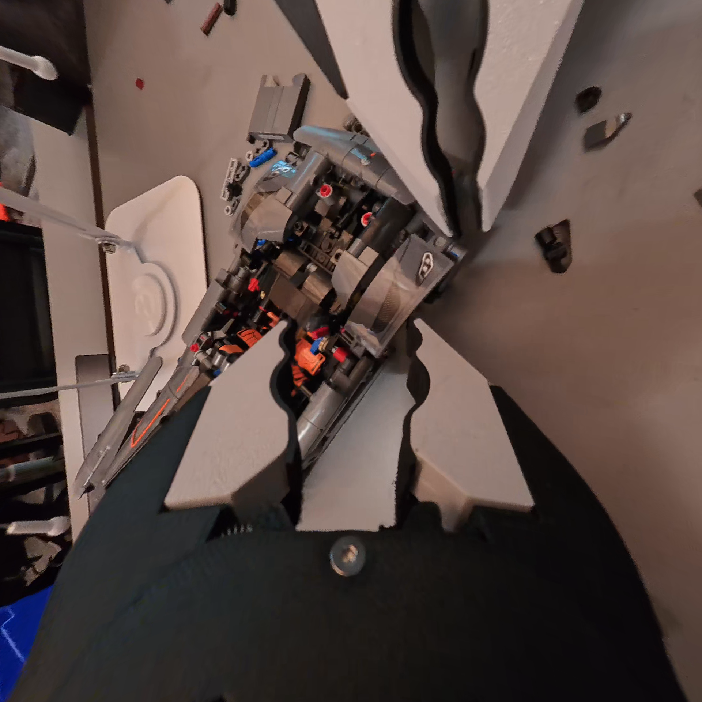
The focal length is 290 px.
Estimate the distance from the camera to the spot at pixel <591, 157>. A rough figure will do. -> 14 cm.
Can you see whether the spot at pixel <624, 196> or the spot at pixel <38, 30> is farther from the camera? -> The spot at pixel <38, 30>.
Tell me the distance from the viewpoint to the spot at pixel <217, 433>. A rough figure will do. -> 8 cm.
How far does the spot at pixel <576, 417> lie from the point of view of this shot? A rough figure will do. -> 15 cm.
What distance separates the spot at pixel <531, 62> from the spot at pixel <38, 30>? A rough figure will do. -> 50 cm.
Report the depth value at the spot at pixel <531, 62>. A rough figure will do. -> 8 cm.
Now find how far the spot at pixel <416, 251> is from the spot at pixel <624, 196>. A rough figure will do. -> 10 cm.
